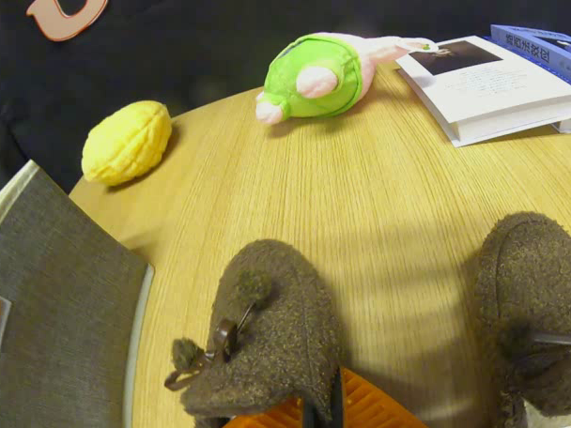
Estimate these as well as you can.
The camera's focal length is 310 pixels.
So how far away from us is pixel 525,249 in this picture, in cm? Answer in JSON.
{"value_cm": 11.9}
Compared with pixel 285,128, is the wooden table at pixel 393,194 closer to the camera? Answer in JSON.
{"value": true}
59cm: is the yellow walnut-shaped toy at pixel 127,141 farther than that from the camera? Answer in JSON.
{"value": false}
What distance is pixel 433,313 from the camera at, in cm? Answer in JSON.
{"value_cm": 16.9}
Would you say pixel 85,207 sits under 76cm away from the camera? Answer in JSON.
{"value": true}
How far from the camera would you say pixel 277,369 is, in cm? Answer in JSON.
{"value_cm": 10.8}
Say whether pixel 172,331 is located less than 10cm from the camera that shot this. Answer in JSON.
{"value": false}
